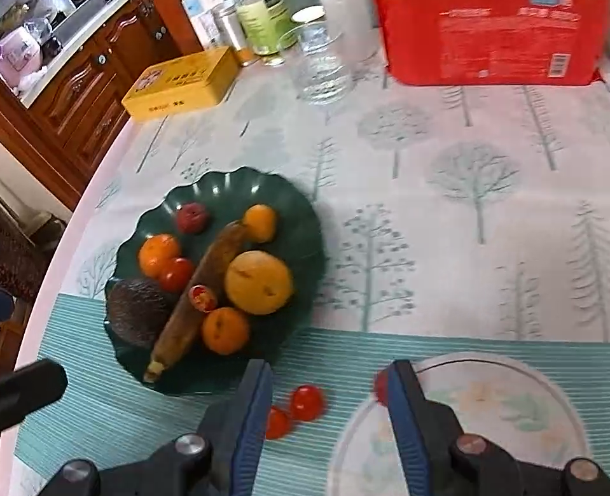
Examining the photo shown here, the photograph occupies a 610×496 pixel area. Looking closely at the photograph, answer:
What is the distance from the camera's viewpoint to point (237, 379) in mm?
288

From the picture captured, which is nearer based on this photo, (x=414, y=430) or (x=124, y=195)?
(x=414, y=430)

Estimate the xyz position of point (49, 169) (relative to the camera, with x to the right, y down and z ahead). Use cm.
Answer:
(-85.7, -27.1, 108.0)

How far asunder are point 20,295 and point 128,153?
3.447ft

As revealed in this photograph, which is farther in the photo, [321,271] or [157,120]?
[157,120]

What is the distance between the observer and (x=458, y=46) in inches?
14.75

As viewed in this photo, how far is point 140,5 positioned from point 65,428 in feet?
5.974

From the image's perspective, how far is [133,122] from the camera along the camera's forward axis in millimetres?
610

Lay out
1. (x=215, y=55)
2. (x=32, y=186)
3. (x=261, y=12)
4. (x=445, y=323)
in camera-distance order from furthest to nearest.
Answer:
1. (x=32, y=186)
2. (x=215, y=55)
3. (x=261, y=12)
4. (x=445, y=323)

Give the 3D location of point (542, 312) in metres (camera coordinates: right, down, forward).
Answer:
(0.192, 0.051, 0.271)

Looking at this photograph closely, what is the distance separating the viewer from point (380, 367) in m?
0.290

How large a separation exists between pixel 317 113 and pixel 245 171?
13.4 centimetres

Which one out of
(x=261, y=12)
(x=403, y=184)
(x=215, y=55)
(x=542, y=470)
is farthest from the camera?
(x=215, y=55)

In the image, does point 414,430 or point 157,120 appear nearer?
point 414,430

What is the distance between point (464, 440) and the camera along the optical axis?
0.242 ft

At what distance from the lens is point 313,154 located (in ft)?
1.416

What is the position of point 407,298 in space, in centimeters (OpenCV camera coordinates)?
(8.5, 4.1, 31.3)

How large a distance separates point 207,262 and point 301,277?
3.26 inches

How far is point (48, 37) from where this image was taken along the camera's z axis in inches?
42.19

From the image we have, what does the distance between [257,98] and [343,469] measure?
0.475 m

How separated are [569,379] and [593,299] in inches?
2.95

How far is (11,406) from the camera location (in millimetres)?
99

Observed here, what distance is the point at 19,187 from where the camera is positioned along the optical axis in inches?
47.41
